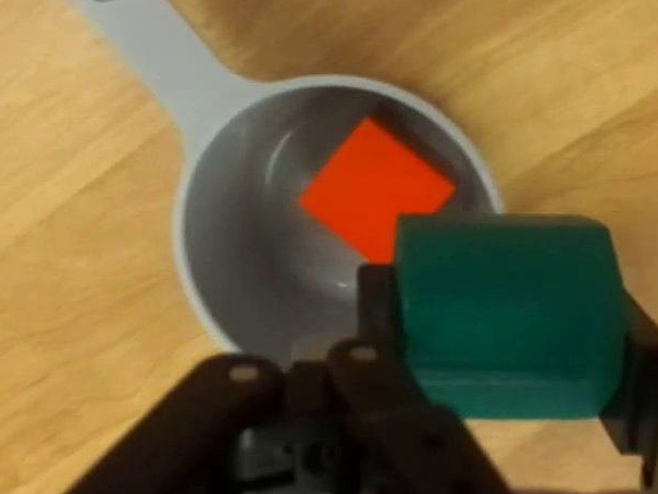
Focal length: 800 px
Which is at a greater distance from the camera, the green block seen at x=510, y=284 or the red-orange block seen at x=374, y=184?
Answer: It's the red-orange block.
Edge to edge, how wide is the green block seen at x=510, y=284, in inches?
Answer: Something like 1.5 inches.
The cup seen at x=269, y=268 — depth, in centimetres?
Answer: Maybe 25.5 centimetres.
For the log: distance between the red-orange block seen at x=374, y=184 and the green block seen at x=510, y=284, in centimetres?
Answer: I'd say 8.9 centimetres.
